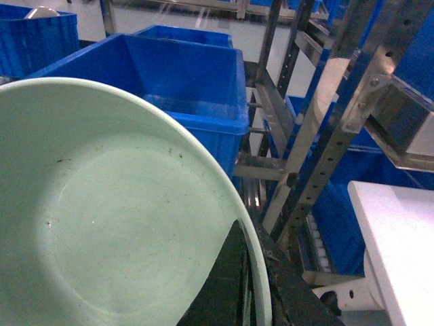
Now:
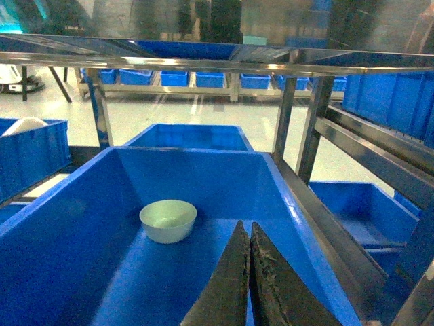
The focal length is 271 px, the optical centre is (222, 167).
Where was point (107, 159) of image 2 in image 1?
[115, 41]
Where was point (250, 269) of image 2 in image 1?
on the gripper
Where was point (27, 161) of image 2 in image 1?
[47, 45]
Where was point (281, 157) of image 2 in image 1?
[264, 66]
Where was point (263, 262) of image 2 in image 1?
on the gripper
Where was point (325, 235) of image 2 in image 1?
[277, 121]
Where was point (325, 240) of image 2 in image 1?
[276, 124]
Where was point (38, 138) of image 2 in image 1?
[54, 25]
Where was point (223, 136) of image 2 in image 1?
[215, 42]
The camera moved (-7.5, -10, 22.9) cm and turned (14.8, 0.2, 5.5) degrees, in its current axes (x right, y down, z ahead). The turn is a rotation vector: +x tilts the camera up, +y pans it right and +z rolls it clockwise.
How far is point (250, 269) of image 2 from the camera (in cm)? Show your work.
Same point in image 1: it moves with the camera, so can't triangulate
Estimated depth ≈ 8.4 cm
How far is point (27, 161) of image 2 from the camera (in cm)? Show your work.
Same point in image 1: (47, 45)
Lens distortion: small
Corrected for the turn = (47, 45) rotated by (-14.8, -0.2, -5.5) degrees = (51, 137)
Shift in x = 51 - 27 = 24 px
Pixels from centre = 51 - 222 = -171 px
Depth = (focal length * move right - pixels from centre * move ahead) / shift = (271 * (-7.5) - (-171) * 22.9) / 24 = (-2032.5 - (-3915.9)) / 24 = 1883.4 / 24 = 78.5 cm
